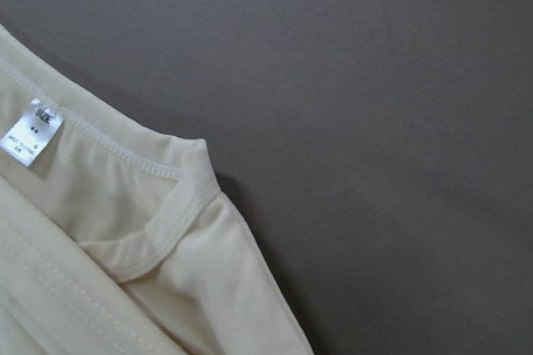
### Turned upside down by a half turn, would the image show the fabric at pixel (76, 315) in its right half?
yes

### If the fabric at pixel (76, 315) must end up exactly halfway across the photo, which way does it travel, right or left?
right

